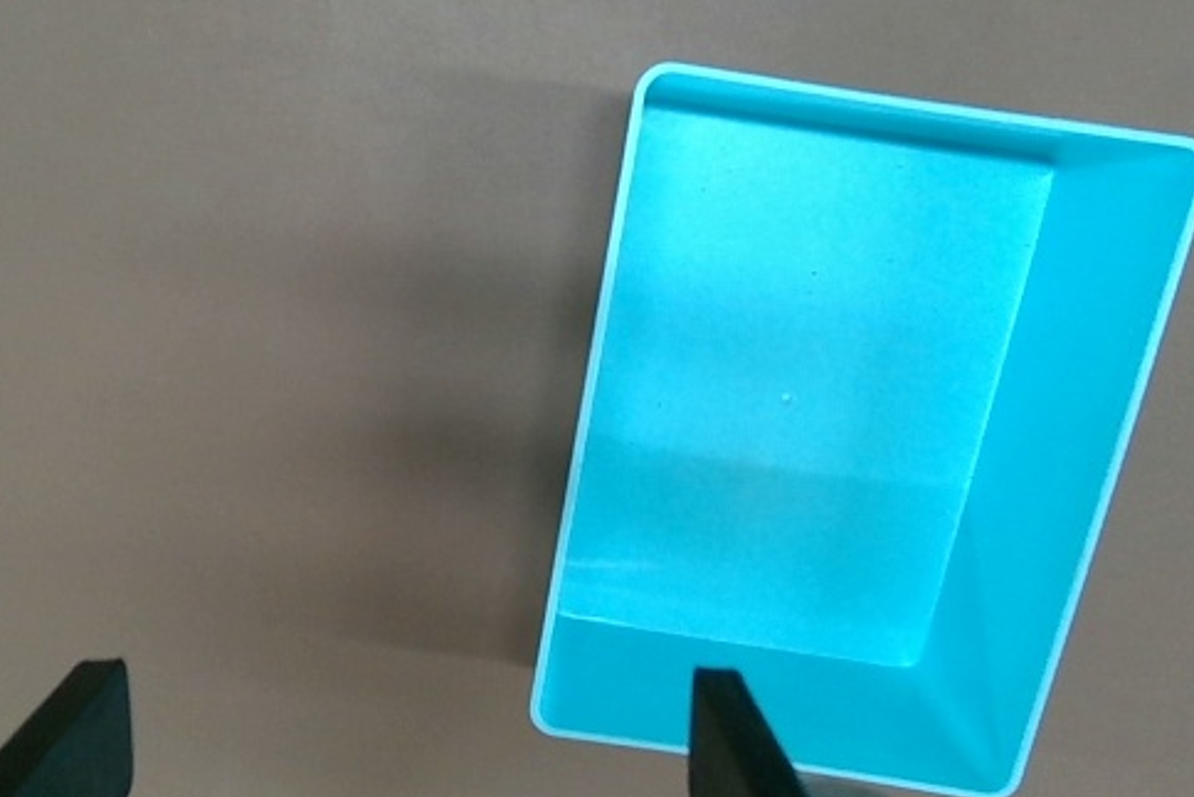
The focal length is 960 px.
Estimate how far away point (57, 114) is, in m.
0.509
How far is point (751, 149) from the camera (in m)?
0.498
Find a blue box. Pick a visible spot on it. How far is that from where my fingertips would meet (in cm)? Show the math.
Where the fingertips would meet: pixel (419, 692), depth ≈ 16.4 cm
Blue box: pixel (884, 309), depth ≈ 51.4 cm
Ahead = object depth − fingertip depth = 51.4 − 16.4 = 35.0 cm
Right of the fingertips ≈ 22.8 cm
Down from the fingertips ≈ -7.8 cm
Distance = √(ahead² + right² + down²) = √(35.0² + 22.8² + (-7.8)²) = 42.5 cm
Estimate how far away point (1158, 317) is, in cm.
41.4
